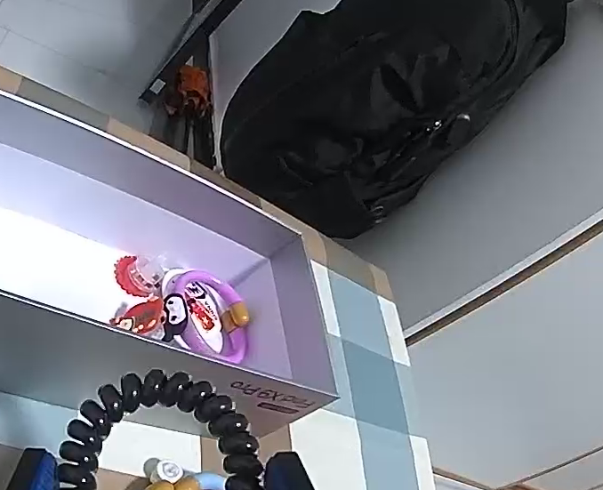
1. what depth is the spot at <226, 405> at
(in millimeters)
In camera coordinates, the spot at <226, 405> has a depth of 129 millimeters.
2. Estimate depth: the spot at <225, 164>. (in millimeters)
The camera sees the spot at <225, 164> at a depth of 687 millimeters.
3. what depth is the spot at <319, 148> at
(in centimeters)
The range from the camera to the spot at <319, 148> is 59.2 centimeters.
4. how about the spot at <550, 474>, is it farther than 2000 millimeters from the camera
no
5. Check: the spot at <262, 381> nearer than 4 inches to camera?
no
